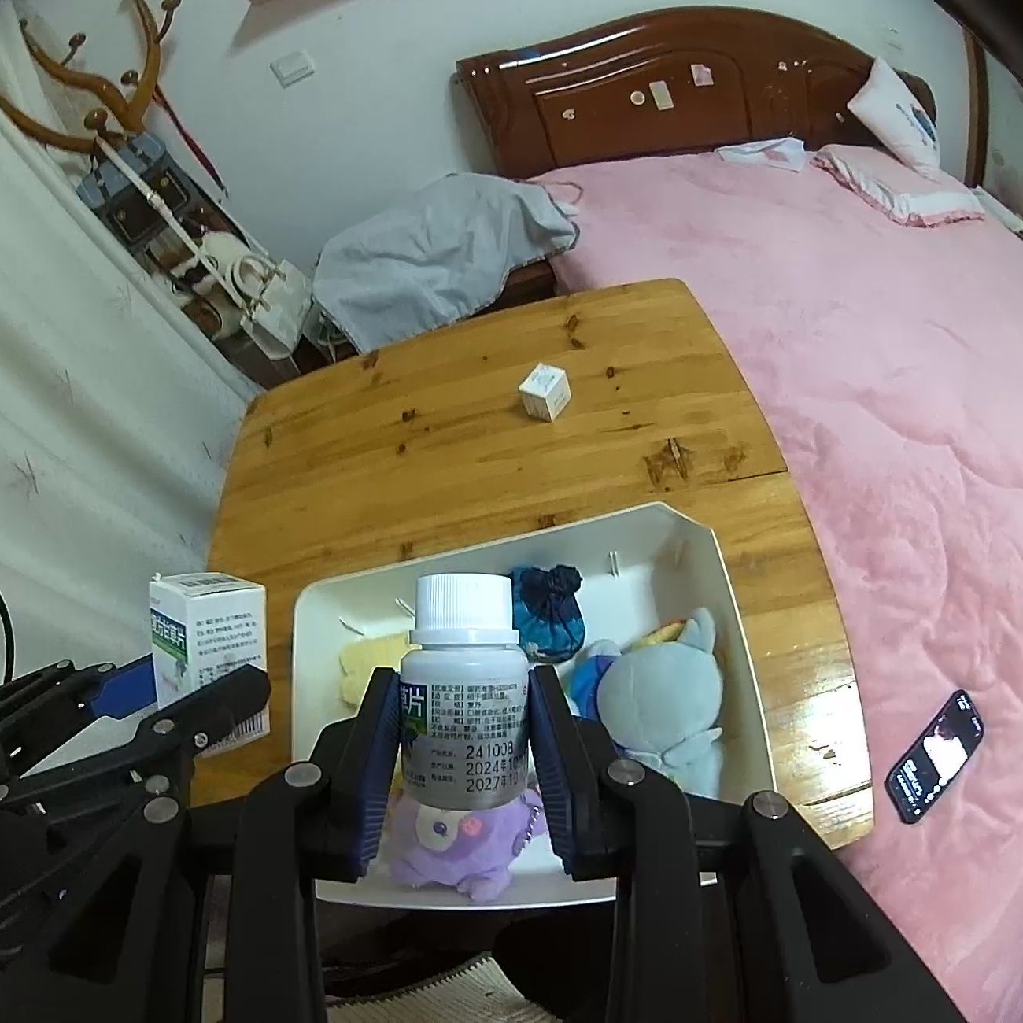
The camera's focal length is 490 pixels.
**The bottle: how wide? Use cm. Return JSON.**
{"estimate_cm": 2.9}

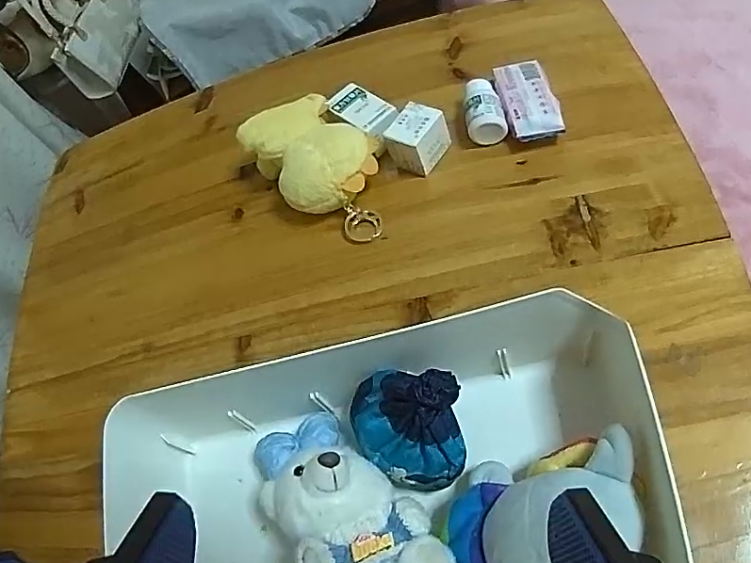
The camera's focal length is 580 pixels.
**The blue drawstring pouch: how wide? Use cm. Return JSON.**
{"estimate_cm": 6.1}

